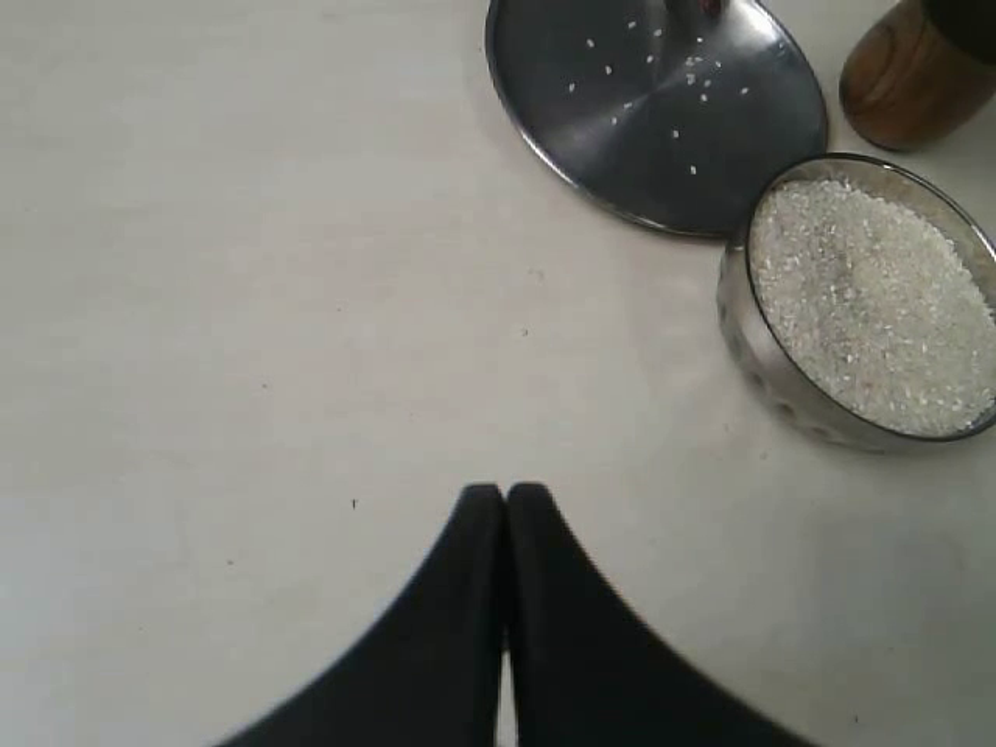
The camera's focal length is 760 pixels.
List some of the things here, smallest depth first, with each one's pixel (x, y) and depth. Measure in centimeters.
- brown wooden pepper mill: [925, 69]; 40.6 cm
- black plate: [673, 115]; 43.2 cm

